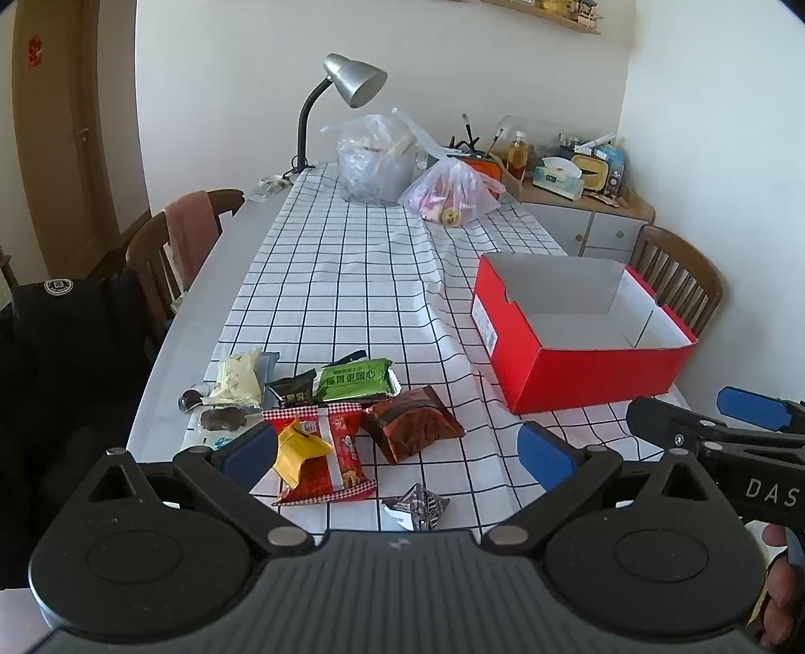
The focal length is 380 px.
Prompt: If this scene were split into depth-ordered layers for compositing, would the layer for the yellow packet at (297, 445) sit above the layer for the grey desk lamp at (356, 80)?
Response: yes

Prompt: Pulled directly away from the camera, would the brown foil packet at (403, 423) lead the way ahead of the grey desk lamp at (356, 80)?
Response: no

